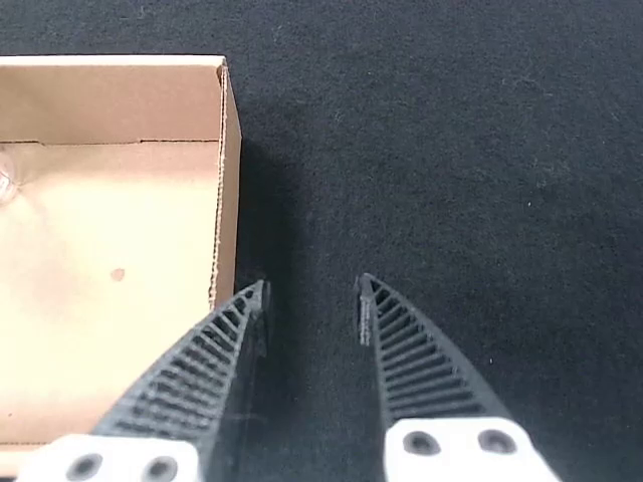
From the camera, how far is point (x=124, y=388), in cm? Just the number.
18.2
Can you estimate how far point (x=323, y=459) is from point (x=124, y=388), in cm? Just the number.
8.3
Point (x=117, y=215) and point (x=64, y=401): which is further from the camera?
point (x=117, y=215)
